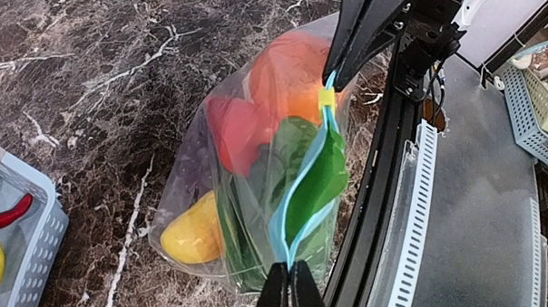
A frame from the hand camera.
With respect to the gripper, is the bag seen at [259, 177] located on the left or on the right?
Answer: left
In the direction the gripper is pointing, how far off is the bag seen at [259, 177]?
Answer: about 67 millimetres
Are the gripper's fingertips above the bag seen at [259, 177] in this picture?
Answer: no
